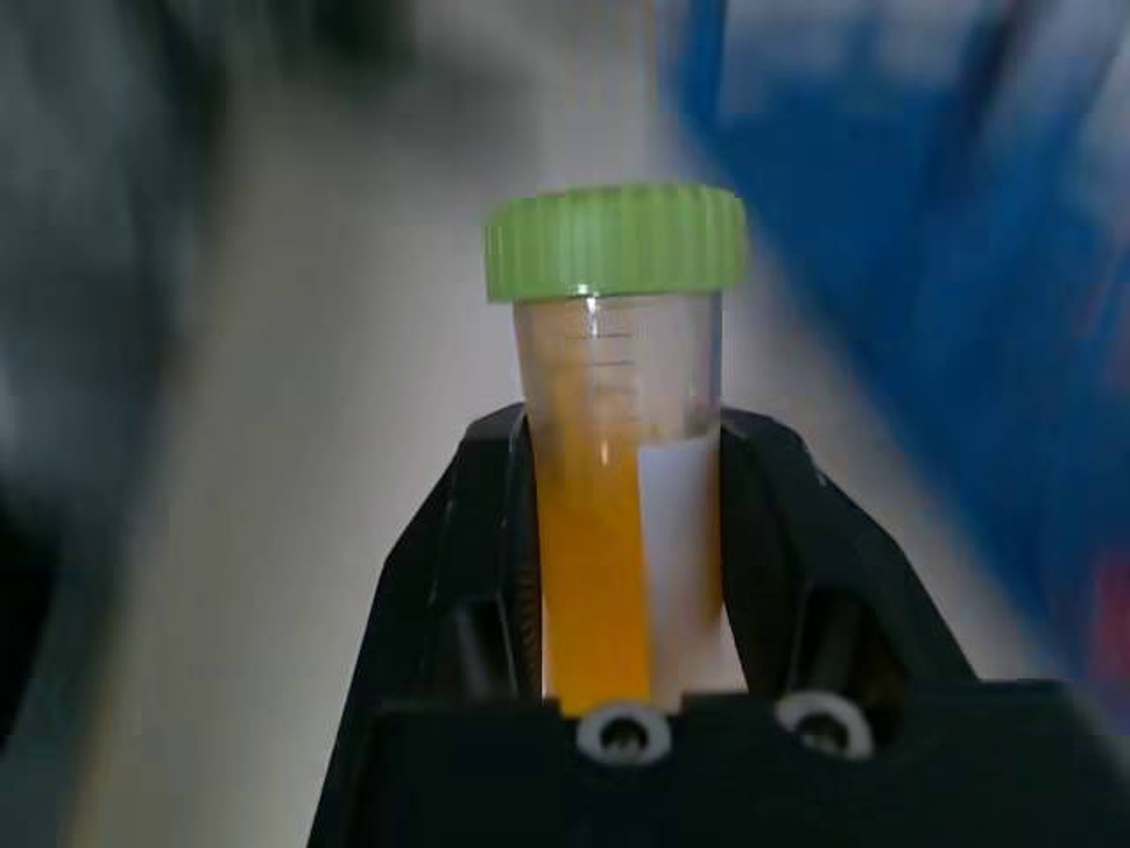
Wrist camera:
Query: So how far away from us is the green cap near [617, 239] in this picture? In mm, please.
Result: roughly 75 mm
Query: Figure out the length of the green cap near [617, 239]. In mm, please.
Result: roughly 31 mm
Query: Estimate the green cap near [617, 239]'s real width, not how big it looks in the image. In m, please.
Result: roughly 0.012 m
